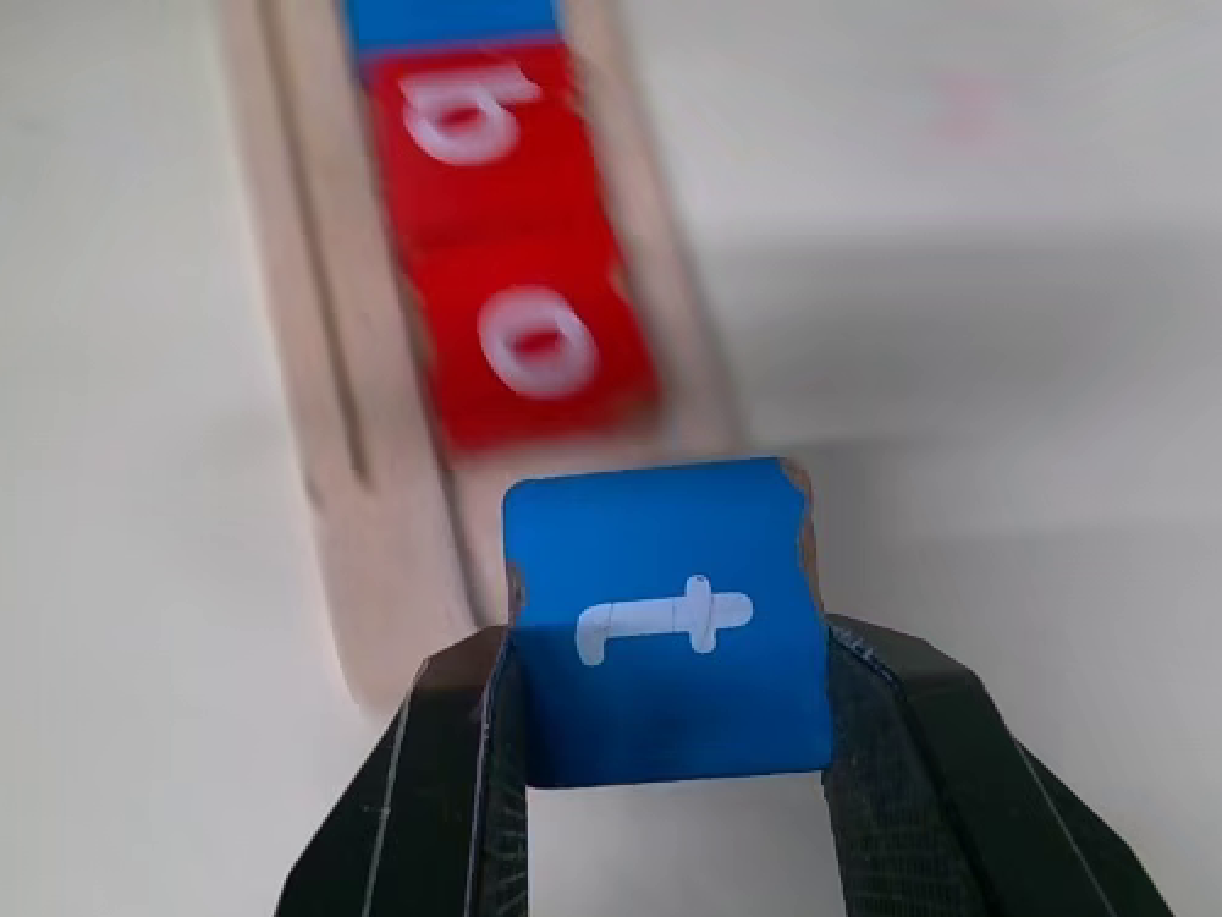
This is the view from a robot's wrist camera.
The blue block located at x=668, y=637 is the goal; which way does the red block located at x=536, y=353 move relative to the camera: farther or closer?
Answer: closer
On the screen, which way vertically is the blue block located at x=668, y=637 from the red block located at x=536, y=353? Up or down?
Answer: down
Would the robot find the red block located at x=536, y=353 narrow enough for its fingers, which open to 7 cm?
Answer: yes
